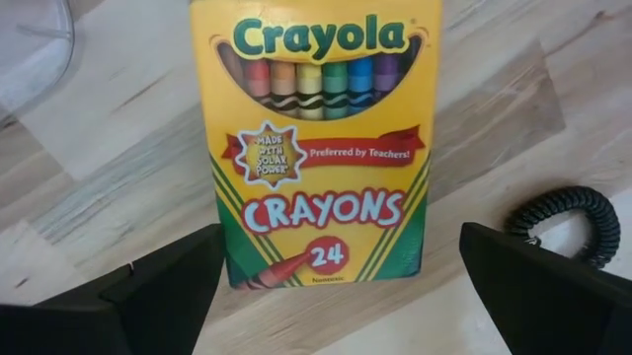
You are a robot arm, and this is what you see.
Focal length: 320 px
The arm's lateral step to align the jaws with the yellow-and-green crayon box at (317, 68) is 1.0 cm left.
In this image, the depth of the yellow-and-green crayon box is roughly 9.3 cm.
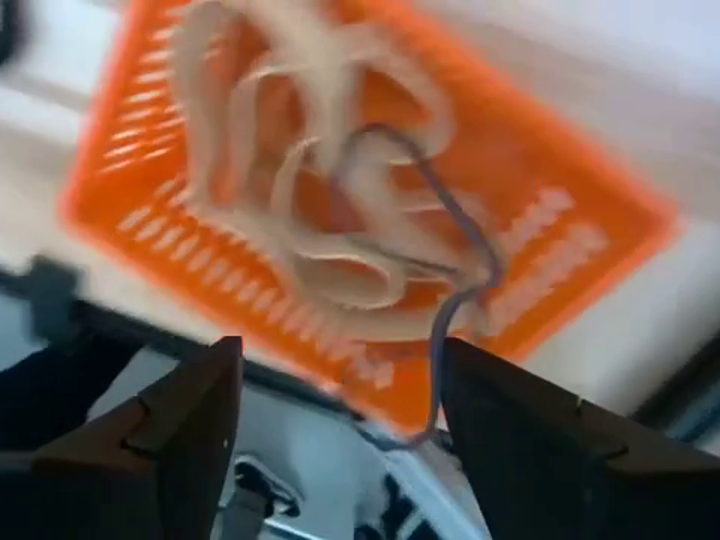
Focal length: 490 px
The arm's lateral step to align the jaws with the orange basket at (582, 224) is 8.0 cm right.
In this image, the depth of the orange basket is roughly 15.3 cm.
